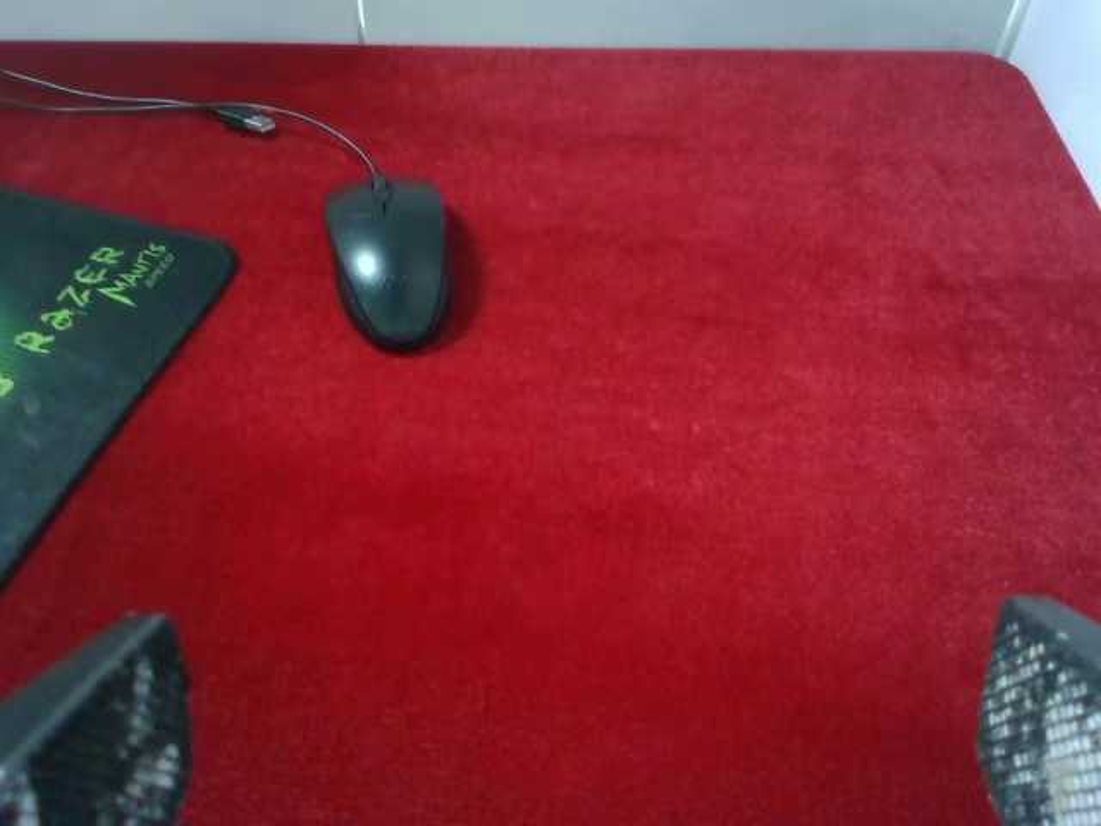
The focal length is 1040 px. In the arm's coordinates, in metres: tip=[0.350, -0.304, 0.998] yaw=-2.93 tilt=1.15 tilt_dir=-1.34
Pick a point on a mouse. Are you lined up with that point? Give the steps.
Mouse: at (387, 224)
Going straight down, the gripper lands: below the picture
Offset right in the picture: about -0.076 m
Offset up in the picture: about 0.336 m
Picture right, in the arm's axes = (cos(yaw), sin(yaw)) = (cos(-2.93), sin(-2.93)) = (-0.978, -0.210)
Picture up, in the arm's axes = (-sin(yaw), cos(yaw)) = (0.210, -0.978)
Move = offset right * picture right + offset up * picture up = -0.076 * (-0.978, -0.210) + 0.336 * (0.210, -0.978) = (0.145, -0.313) m
Target = tip + move = (0.350, -0.304) + (0.145, -0.313) = (0.495, -0.617) m
Length of the move = sqrt(0.145^2 + (-0.313)^2) = 0.345 m
Lined up (within 0.02 m)? 0.345 >= 0.02, so no
